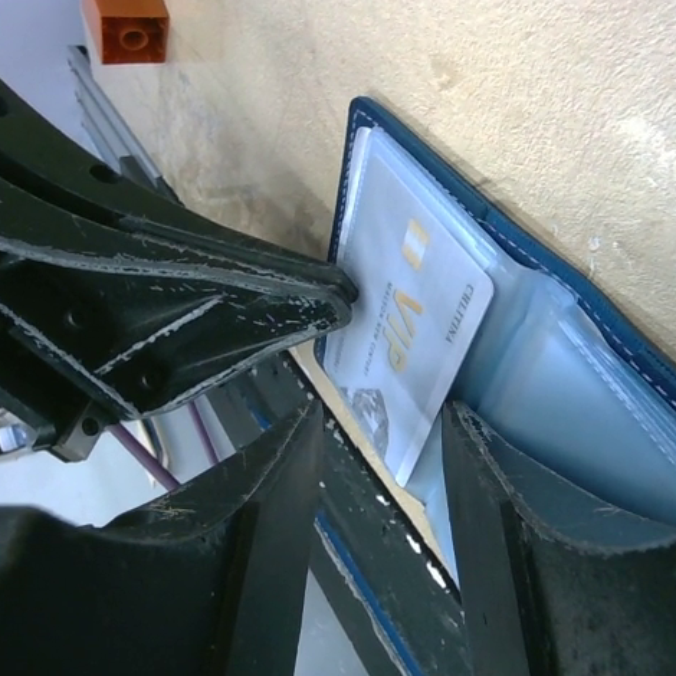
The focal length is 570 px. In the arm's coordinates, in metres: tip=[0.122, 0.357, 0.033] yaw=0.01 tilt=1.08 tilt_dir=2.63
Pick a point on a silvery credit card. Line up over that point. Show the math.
Silvery credit card: at (393, 361)
Where the gripper would land: (416, 401)
Gap right in the image ~ -0.010 m
Gap up in the image ~ 0.008 m
Image right, in the arm's axes = (cos(yaw), sin(yaw)) = (cos(0.01), sin(0.01)) = (1.000, 0.010)
Image up, in the arm's axes = (-sin(yaw), cos(yaw)) = (-0.010, 1.000)
Move = gap right * image right + gap up * image up = -0.010 * (1.000, 0.010) + 0.008 * (-0.010, 1.000) = (-0.010, 0.008) m
Goal = tip + move = (0.122, 0.357) + (-0.010, 0.008) = (0.112, 0.365) m
Distance to move = sqrt((-0.010)**2 + 0.008**2) = 0.013 m
Lined up to begin with (within 0.02 m)? 0.013 < 0.02, so yes
